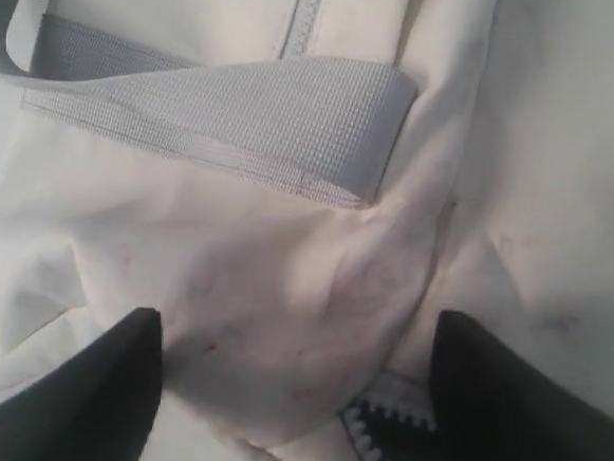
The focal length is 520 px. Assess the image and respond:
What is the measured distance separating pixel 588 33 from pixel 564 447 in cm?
10.8

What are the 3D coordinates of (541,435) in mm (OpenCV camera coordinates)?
(33, 29, 77)

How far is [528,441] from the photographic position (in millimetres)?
80

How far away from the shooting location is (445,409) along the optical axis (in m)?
0.11

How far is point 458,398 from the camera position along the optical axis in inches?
4.22

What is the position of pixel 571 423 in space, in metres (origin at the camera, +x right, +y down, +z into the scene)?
(0.038, 0.028, 0.078)

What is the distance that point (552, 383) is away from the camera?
90 millimetres

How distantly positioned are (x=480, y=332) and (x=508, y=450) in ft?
0.08

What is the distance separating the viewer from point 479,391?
98 mm

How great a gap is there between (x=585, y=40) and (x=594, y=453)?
4.20 inches

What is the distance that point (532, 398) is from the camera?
3.33 inches

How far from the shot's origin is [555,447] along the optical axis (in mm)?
73

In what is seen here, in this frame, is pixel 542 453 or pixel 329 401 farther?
pixel 329 401

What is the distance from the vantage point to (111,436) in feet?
0.30

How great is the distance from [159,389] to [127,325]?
0.02 metres

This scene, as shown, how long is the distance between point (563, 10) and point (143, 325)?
5.06 inches

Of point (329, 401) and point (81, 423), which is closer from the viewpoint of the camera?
point (81, 423)

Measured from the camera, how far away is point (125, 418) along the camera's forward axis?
0.10 metres

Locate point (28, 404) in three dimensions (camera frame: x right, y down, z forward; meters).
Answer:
(-0.040, 0.025, 0.076)
